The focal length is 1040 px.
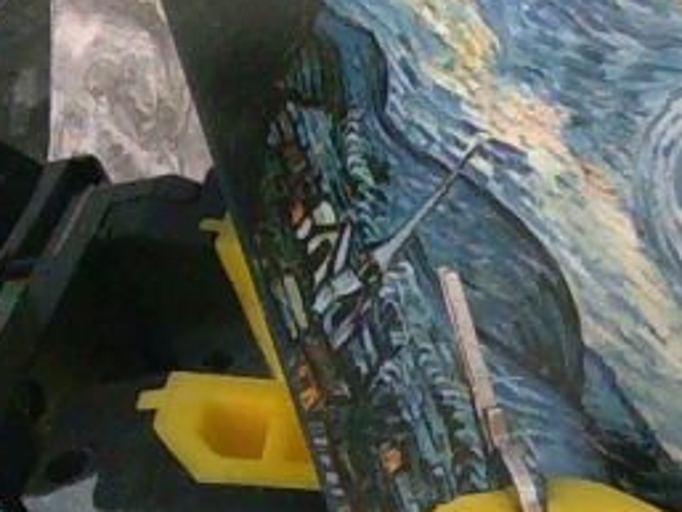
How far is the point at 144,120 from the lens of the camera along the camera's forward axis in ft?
1.111

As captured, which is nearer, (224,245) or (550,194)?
(550,194)

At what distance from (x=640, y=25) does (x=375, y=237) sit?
46mm

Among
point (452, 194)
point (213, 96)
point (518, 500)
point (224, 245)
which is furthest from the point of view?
point (224, 245)

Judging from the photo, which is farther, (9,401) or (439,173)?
(9,401)

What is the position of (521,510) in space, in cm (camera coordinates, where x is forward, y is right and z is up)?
(8.8, 1.5, -2.1)

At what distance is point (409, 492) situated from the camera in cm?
12.1

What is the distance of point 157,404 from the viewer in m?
0.151

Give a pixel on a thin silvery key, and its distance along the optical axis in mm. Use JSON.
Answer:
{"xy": [492, 412], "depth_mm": 105}

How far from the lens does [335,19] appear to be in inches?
5.37

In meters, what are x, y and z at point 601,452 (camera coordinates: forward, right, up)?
(0.097, 0.025, -0.019)

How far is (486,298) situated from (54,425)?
7.1cm

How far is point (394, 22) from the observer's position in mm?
126

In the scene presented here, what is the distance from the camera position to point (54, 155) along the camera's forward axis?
39.0 cm

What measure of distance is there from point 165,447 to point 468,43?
6.7 centimetres

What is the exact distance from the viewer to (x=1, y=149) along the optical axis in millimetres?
140

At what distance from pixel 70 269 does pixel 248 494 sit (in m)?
0.053

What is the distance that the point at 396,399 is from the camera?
0.124 m
